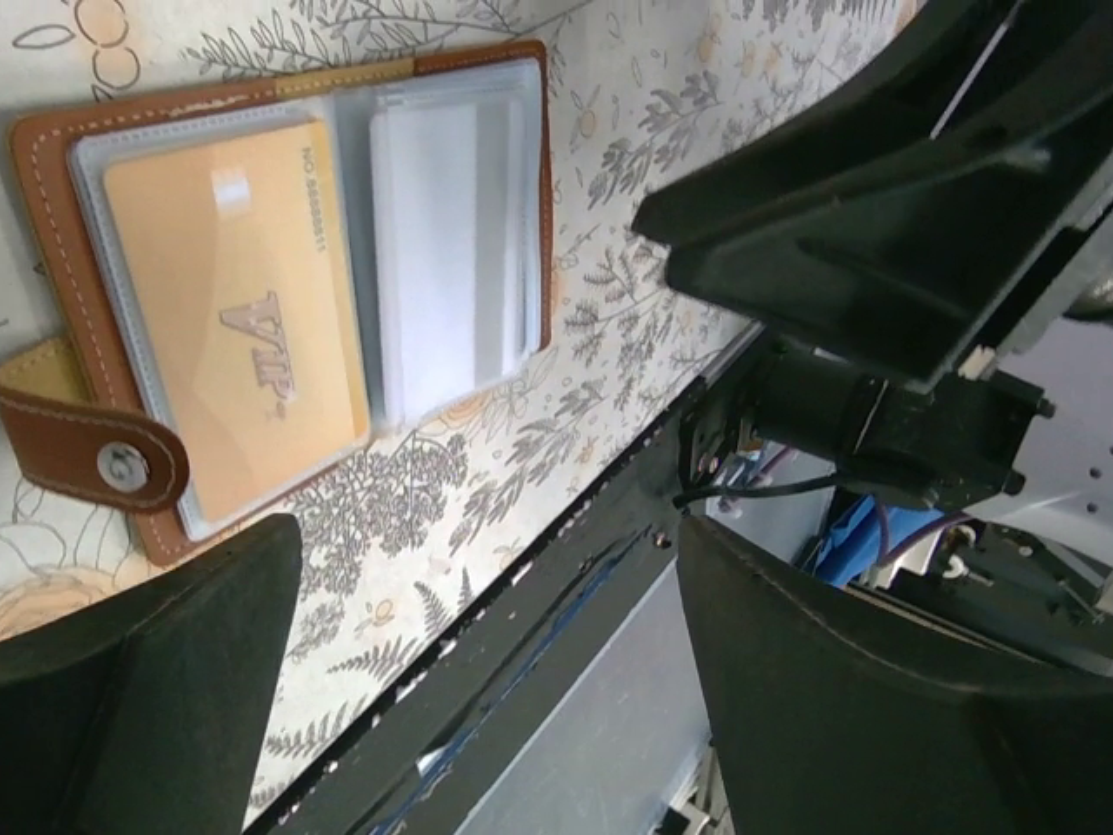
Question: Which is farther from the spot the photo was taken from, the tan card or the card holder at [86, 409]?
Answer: the tan card

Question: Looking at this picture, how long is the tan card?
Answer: 8.6 centimeters

